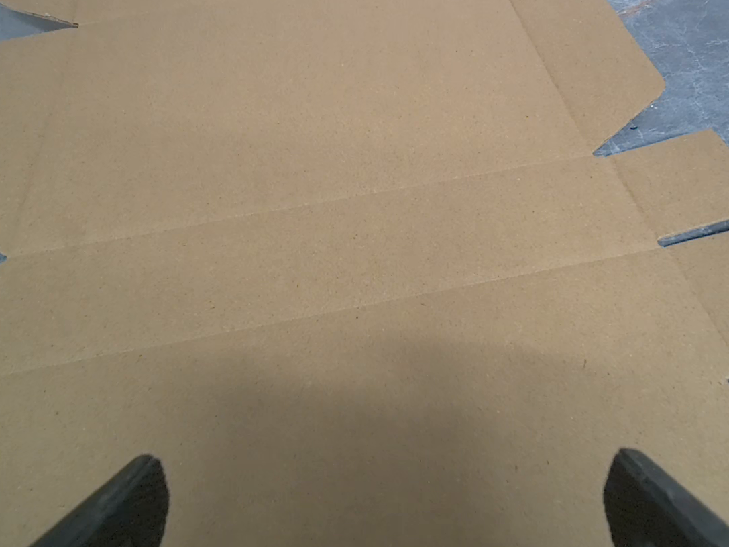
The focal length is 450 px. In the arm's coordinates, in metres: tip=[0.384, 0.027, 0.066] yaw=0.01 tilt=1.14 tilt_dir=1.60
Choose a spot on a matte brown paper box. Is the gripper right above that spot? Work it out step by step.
Matte brown paper box: at (335, 285)
Spot straight below the gripper: (390, 527)
Error right in the image: about -0.020 m
Error up in the image: about 0.077 m
Image right, in the arm's axes = (cos(yaw), sin(yaw)) = (cos(0.01), sin(0.01)) = (1.000, 0.010)
Image up, in the arm's axes = (-sin(yaw), cos(yaw)) = (-0.010, 1.000)
Move = error right * image right + error up * image up = -0.020 * (1.000, 0.010) + 0.077 * (-0.010, 1.000) = (-0.021, 0.077) m
Target = tip + move = (0.384, 0.027) + (-0.021, 0.077) = (0.363, 0.104) m
Length of the move = sqrt((-0.021)^2 + 0.077^2) = 0.080 m
Lined up (within 0.02 m)? 0.080 >= 0.02, so no
